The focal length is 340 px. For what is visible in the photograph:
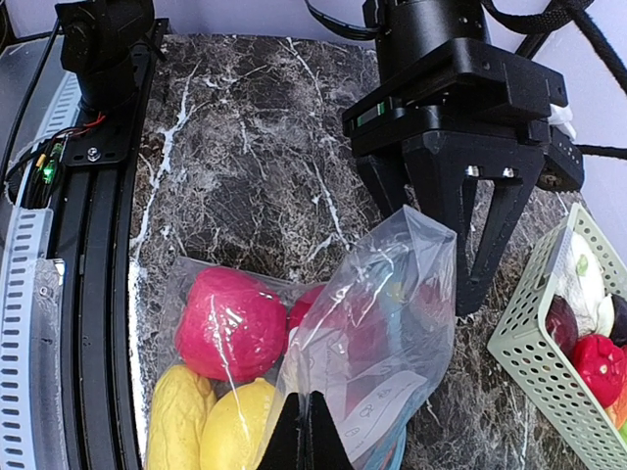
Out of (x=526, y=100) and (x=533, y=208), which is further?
(x=533, y=208)

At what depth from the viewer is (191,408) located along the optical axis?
0.571ft

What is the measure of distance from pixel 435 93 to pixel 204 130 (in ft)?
0.920

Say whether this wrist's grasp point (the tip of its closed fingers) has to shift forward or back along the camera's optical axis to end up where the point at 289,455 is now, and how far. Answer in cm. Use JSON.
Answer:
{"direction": "back", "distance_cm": 3.2}

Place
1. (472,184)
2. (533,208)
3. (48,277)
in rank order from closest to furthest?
(472,184), (48,277), (533,208)

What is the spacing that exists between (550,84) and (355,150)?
0.095 meters

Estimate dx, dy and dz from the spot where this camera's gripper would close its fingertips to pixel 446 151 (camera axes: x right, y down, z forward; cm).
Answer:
(5.0, -8.2, 1.6)

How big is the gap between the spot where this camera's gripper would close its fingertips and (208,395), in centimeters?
12.2

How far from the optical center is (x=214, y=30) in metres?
0.460

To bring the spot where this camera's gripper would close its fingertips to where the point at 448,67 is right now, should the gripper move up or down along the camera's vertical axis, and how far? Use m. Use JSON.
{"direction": "up", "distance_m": 0.106}

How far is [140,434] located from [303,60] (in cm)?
47.6

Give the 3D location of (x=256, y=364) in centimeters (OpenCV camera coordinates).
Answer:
(-2.7, 7.1, 17.6)

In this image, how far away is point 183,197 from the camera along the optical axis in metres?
0.291

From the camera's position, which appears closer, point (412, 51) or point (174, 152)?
point (412, 51)

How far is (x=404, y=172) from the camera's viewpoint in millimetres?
148

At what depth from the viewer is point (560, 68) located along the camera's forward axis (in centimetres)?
49.6

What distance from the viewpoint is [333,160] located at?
352 millimetres

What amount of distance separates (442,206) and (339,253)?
0.187m

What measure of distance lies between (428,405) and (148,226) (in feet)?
0.942

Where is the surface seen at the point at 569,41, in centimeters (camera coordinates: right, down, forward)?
(54.4, -39.8, 45.7)

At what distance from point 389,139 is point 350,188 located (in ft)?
0.690

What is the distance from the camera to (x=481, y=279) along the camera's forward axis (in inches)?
5.30

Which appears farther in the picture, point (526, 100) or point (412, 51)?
point (412, 51)

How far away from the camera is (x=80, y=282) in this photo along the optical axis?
0.236 metres

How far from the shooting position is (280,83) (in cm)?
39.7

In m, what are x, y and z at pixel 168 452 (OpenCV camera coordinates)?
(-0.077, 0.124, 0.154)

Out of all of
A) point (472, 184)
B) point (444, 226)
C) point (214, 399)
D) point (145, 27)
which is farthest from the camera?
point (145, 27)
